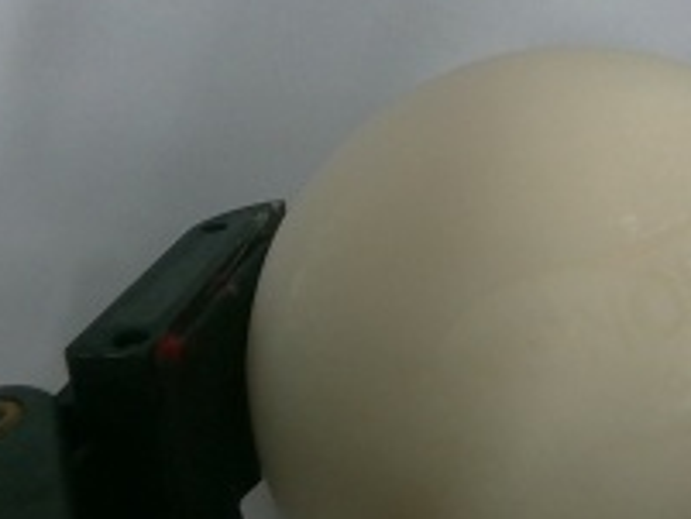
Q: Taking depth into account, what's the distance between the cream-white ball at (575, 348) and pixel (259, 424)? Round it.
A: 3 cm
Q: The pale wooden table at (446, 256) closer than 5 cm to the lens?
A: No pale wooden table in view
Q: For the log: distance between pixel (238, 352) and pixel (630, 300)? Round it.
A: 4 cm
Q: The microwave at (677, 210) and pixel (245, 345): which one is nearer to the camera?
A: Microwave not found
